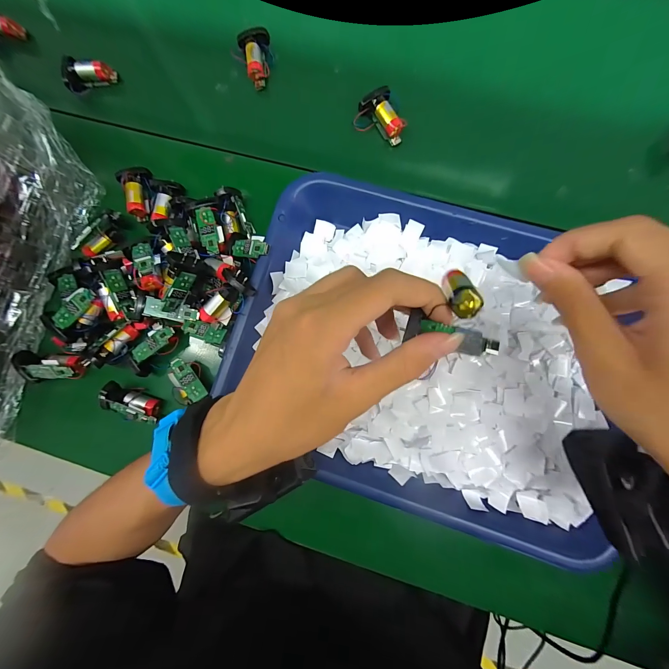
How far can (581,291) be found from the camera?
155mm

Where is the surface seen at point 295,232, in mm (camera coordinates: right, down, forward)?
(-36, -94, 284)

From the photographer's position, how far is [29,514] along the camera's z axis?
0.376 metres

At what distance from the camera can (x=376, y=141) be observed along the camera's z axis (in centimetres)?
76.9

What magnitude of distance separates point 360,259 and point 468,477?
0.206 meters

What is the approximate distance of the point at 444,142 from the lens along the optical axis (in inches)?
29.57

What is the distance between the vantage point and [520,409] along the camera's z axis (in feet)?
0.811

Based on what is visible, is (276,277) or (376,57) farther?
(376,57)

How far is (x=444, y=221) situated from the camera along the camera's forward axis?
0.886 ft

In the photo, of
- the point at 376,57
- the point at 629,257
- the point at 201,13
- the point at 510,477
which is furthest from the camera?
the point at 376,57

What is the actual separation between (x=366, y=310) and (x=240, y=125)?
642 millimetres

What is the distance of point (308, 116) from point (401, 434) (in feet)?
2.406

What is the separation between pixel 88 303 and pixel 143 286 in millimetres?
56

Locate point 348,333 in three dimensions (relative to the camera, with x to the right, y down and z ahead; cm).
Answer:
(0.7, -0.1, 14.5)

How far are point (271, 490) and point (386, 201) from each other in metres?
0.248

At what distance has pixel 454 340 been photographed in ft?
0.505

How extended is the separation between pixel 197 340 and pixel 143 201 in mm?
156

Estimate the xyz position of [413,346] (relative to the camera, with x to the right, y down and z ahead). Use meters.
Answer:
(0.040, 0.006, 0.157)

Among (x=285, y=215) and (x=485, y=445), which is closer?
(x=485, y=445)

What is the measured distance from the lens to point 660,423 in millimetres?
136

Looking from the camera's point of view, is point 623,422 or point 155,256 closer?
point 623,422

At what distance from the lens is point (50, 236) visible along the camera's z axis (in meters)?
0.290

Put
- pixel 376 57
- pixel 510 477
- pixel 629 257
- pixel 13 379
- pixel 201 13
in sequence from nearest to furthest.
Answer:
pixel 629 257 < pixel 510 477 < pixel 13 379 < pixel 201 13 < pixel 376 57
